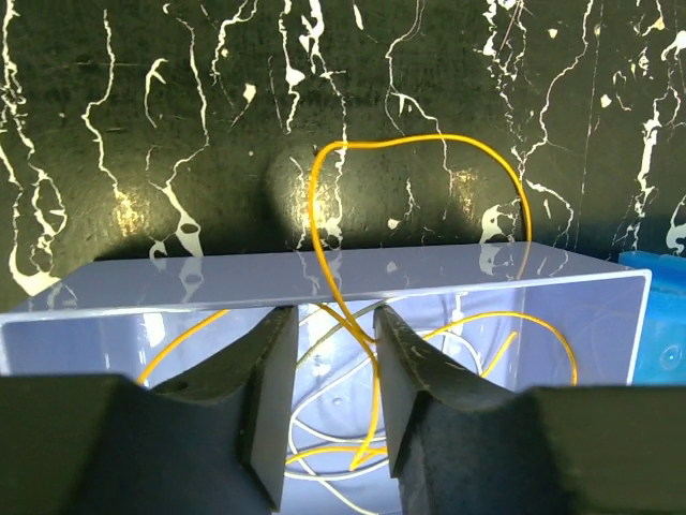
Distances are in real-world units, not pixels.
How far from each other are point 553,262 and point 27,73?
0.231 meters

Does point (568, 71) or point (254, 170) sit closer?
point (254, 170)

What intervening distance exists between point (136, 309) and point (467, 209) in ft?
0.534

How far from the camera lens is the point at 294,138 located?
19.1 cm

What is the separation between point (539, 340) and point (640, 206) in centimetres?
10.5

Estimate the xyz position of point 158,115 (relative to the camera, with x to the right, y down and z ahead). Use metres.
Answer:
(-0.079, -0.062, 0.175)

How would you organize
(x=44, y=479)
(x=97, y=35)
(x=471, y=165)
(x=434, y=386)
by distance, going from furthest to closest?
(x=471, y=165) > (x=97, y=35) > (x=434, y=386) > (x=44, y=479)

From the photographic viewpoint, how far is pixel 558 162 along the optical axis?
0.226 m

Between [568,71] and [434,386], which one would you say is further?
[568,71]

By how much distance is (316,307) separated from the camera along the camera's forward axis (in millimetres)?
206

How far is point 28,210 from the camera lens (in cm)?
17.1

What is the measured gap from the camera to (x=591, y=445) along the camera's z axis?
3.1 centimetres

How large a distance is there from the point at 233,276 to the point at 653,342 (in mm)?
269

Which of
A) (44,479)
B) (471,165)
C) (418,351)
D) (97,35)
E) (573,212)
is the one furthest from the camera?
(573,212)

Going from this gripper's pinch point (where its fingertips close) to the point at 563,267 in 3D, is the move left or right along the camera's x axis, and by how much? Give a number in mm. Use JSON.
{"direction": "right", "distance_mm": 94}

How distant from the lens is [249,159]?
0.616 feet

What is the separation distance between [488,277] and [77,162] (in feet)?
0.571

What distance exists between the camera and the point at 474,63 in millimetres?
203

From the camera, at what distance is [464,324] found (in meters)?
0.228

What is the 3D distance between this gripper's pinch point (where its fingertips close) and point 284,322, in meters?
0.032

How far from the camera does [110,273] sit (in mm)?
164

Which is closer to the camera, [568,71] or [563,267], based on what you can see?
[563,267]

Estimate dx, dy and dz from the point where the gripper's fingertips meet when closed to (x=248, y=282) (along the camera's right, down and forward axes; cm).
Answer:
(-3.4, -1.1, 0.4)

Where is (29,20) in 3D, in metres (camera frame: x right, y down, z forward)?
(-0.120, -0.092, 0.158)

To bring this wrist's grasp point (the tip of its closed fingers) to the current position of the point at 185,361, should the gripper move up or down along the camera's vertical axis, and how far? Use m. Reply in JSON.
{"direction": "down", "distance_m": 0.028}

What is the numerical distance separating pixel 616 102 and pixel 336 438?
0.238 meters

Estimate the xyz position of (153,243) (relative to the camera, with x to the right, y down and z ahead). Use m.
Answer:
(-0.085, -0.008, 0.186)
